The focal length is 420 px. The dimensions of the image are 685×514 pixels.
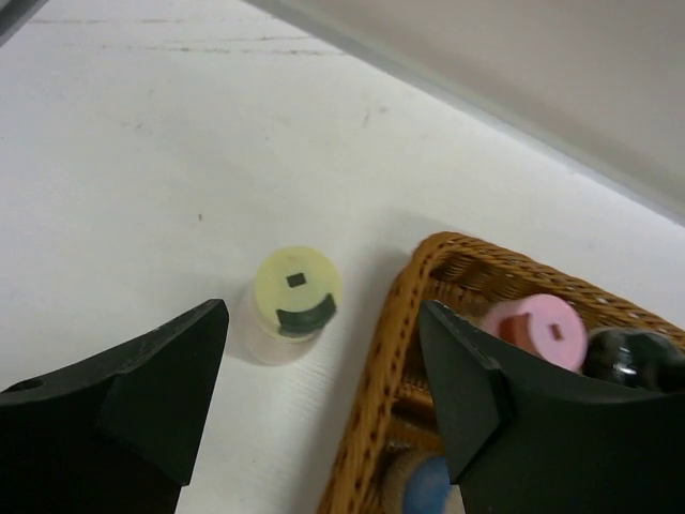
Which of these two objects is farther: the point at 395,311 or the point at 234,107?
the point at 234,107

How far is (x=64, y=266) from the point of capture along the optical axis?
292 mm

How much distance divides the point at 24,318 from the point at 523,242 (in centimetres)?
40.9

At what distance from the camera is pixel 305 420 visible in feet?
0.98

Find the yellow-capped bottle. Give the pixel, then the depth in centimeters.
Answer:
(297, 305), 21.4 centimeters

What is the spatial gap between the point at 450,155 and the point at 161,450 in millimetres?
375

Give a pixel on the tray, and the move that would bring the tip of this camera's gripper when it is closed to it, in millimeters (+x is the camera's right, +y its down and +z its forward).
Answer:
(377, 369), offset (32, 52, 117)

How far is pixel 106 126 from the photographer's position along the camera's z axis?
0.33 m

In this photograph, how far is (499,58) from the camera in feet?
1.27

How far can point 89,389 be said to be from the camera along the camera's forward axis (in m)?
0.07

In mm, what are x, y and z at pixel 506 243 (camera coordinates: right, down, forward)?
(161, -18, 389)

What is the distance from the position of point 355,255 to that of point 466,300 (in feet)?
0.33

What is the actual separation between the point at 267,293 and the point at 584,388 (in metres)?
0.16

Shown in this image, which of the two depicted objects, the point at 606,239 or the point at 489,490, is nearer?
the point at 489,490

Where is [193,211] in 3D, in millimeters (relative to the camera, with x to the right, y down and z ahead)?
(-111, -40, 326)

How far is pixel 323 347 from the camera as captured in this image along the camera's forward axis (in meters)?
0.32

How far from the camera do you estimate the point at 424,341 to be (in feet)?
0.47

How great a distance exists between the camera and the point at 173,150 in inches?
13.34

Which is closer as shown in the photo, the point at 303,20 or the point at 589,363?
the point at 589,363
